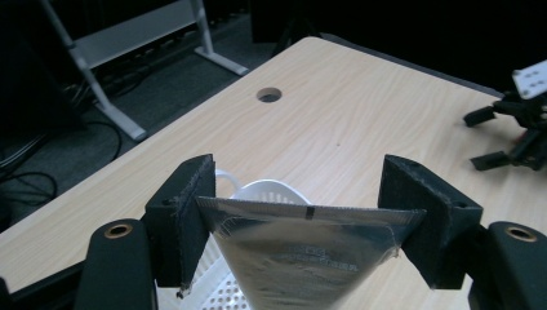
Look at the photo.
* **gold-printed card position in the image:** Not in view.
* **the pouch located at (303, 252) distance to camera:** 75 mm.
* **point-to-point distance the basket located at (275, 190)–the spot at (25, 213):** 1398 mm.
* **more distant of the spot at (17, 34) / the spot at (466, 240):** The spot at (17, 34).
